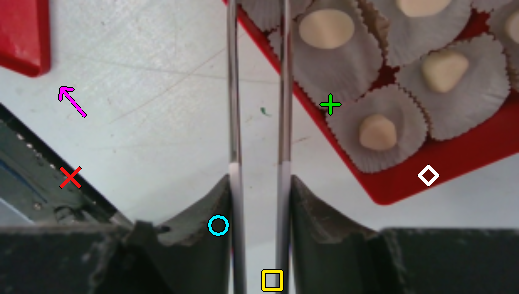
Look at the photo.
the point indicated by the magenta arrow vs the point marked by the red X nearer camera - the point indicated by the magenta arrow
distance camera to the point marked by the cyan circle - 0.097m
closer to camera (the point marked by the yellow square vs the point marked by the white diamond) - the point marked by the white diamond
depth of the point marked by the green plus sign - 0.224m
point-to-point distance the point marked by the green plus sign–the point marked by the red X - 0.331m
